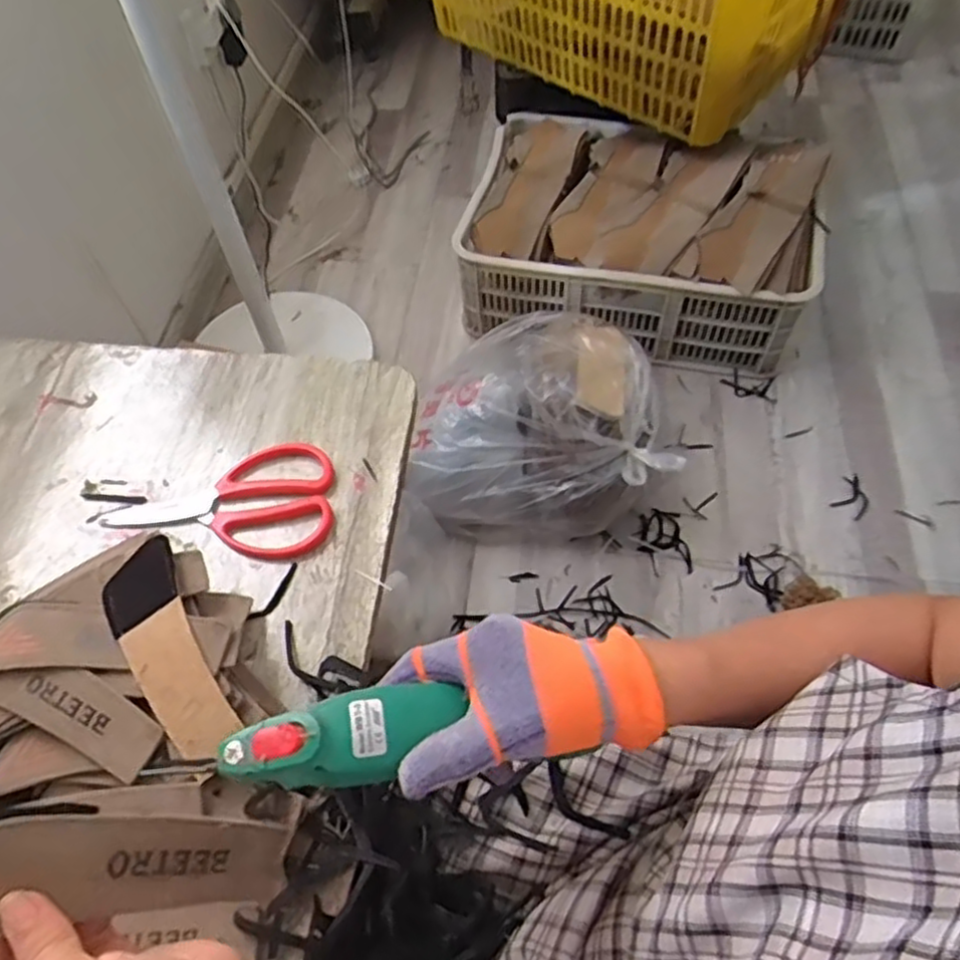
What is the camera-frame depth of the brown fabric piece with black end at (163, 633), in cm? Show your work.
Opposite edges: (130, 555), (212, 758)
Real size across the line of sight: about 14.1 cm
Apparent size = sqrt((212 - 130)^2 + (758 - 555)^2) = 219 px
Focal length: about 730 px
Distance from the camera = focal length * real size / apparent size = 730 * 14.1 / 219 = 47.0 cm
